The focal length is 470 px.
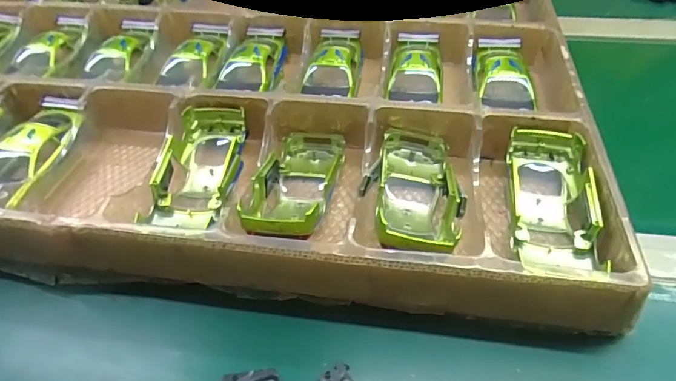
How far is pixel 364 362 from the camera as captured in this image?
289mm

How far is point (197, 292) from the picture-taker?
1.043 ft

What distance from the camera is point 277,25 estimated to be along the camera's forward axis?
1.654ft

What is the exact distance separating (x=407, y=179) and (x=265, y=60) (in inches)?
7.64

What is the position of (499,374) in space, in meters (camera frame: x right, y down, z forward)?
(0.094, 0.107, 0.274)

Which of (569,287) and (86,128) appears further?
(86,128)

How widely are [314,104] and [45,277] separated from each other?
0.752ft

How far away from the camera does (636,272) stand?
25.5 centimetres

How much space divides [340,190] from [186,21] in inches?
11.07

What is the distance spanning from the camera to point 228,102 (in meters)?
0.396

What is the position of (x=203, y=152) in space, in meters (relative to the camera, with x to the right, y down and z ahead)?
(-0.111, -0.031, 0.391)

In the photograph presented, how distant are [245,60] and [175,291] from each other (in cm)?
24.0

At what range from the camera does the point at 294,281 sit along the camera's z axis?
0.291 meters

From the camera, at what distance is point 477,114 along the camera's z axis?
359mm

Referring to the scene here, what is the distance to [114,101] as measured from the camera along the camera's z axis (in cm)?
40.5

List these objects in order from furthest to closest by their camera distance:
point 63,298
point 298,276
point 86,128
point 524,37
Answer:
1. point 524,37
2. point 86,128
3. point 63,298
4. point 298,276

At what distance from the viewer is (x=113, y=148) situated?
0.414 meters

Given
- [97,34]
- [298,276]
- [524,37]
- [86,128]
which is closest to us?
[298,276]

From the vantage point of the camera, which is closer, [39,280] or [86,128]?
[39,280]

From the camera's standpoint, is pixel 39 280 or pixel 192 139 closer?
pixel 39 280

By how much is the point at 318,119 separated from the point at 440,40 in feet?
0.559

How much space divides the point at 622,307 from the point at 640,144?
0.803 feet

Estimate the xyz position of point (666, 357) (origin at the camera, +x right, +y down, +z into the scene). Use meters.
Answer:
(0.190, 0.097, 0.274)
